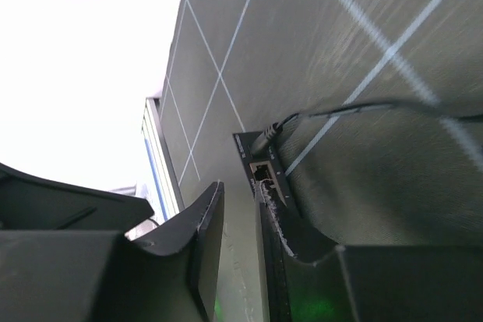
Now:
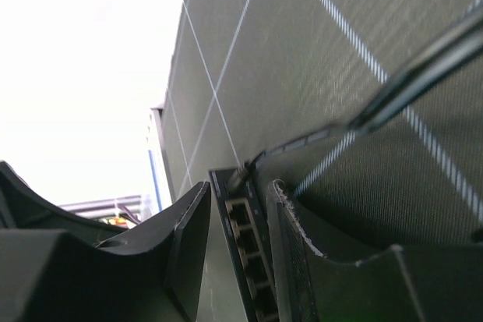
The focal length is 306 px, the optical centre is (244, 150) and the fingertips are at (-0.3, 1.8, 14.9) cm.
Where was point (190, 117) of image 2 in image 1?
[192, 99]
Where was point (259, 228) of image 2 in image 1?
[281, 189]
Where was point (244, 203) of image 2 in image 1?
[267, 165]
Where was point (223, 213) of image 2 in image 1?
[249, 174]
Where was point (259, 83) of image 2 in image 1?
[267, 58]
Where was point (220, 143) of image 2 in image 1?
[226, 119]
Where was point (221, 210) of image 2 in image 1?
[247, 171]
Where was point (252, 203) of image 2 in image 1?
[274, 165]
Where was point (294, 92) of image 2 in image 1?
[301, 63]
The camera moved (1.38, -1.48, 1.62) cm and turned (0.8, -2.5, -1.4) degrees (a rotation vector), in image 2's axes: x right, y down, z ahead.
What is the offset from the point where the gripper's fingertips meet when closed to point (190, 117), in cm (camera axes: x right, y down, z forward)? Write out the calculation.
Same point in image 1: (192, 99)
Lens distortion: small
With the camera's turn undone = (192, 99) rotated by (-0.8, 2.5, 1.4) degrees = (207, 103)
Parallax in x = 207 - 190 = 17 px
Pixels from centre = 207 - 244 = -37 px
Depth = (focal length × move right - pixels from centre × move ahead) / parallax = (306 × 1.38 - (-37) × 1.62) / 17 = (422.28 - (-59.94)) / 17 = 482.22 / 17 = 28.4 cm
Right of the camera = (x - centre x) × depth / focal length = (190 - 244) × 28.4 / 306 = -5.0 cm
Down from the camera = (y - centre y) × depth / focal length = (117 - 150) × 28.4 / 306 = -3.1 cm
From the fingertips = (right, down, depth) - fingertips = (-5.0, -3.1, 28.4) - (-0.3, 1.8, 14.9) = (-4.7, -4.9, 13.5) cm
Is that point where the fingertips would close? no
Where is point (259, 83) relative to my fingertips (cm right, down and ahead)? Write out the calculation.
Same point in image 1: (267, 58)
Lens distortion: small
With the camera's turn undone = (267, 58) rotated by (-0.8, 2.5, 1.4) degrees = (283, 63)
Parallax in x = 283 - 259 = 24 px
Pixels from centre = 283 - 244 = 39 px
Depth = (focal length × move right - pixels from centre × move ahead) / parallax = (306 × 1.38 - 39 × 1.62) / 24 = (422.28 - 63.18) / 24 = 359.1 / 24 = 15.0 cm
Right of the camera = (x - centre x) × depth / focal length = (259 - 244) × 15.0 / 306 = 0.7 cm
Down from the camera = (y - centre y) × depth / focal length = (83 - 150) × 15.0 / 306 = -3.3 cm
From the fingertips = (right, down, depth) - fingertips = (0.7, -3.3, 15.0) - (-0.3, 1.8, 14.9) = (1.0, -5.1, 0.1) cm
Is that point where the fingertips would close? no
